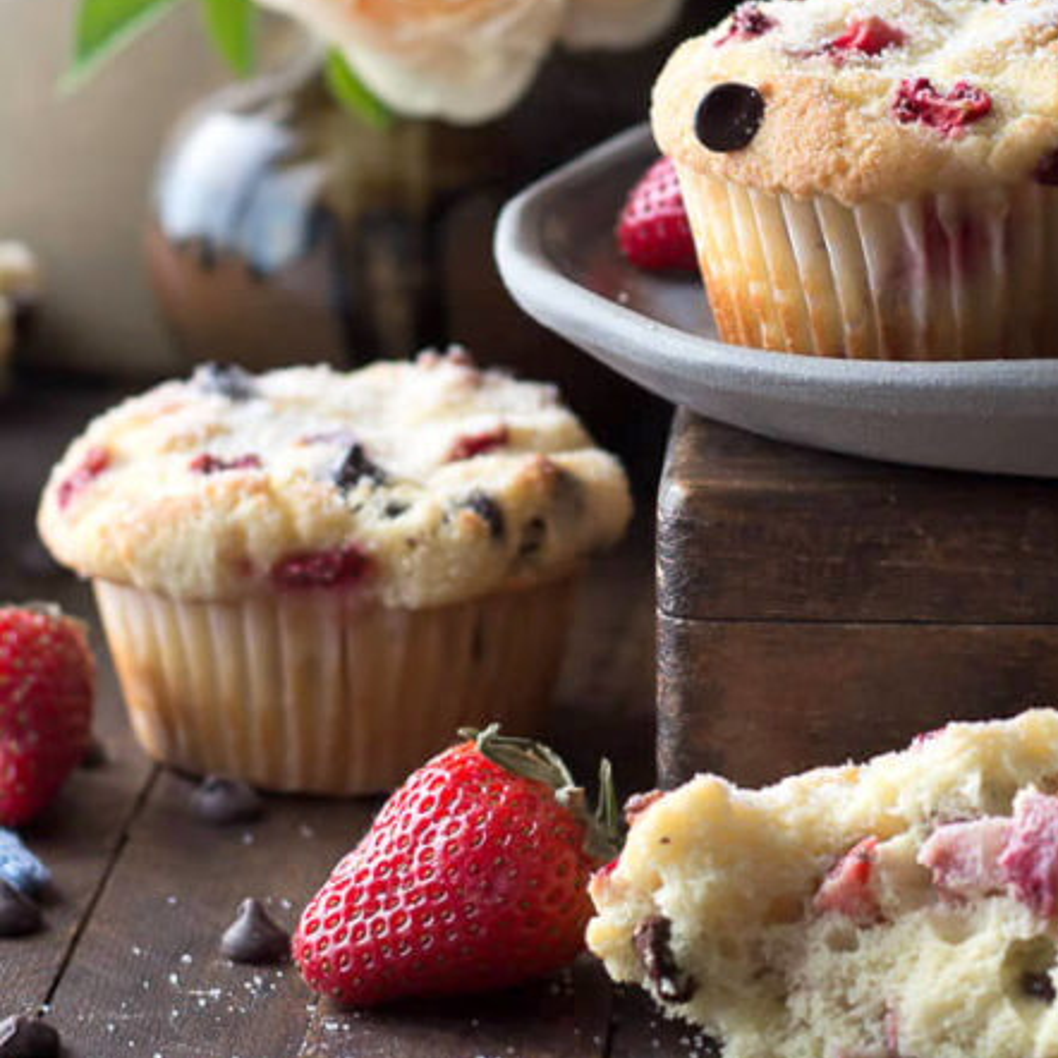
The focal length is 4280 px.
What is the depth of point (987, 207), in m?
0.519
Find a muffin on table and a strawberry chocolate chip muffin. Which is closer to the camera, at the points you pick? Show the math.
Muffin on table: pixel (331, 558), depth ≈ 56.0 cm
Strawberry chocolate chip muffin: pixel (915, 908), depth ≈ 49.5 cm
Compare the depths: 49.5 < 56.0
Answer: strawberry chocolate chip muffin
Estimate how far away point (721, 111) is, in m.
0.524
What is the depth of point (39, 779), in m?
0.568
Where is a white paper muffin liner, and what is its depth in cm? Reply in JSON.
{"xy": [953, 266], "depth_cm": 52.4}
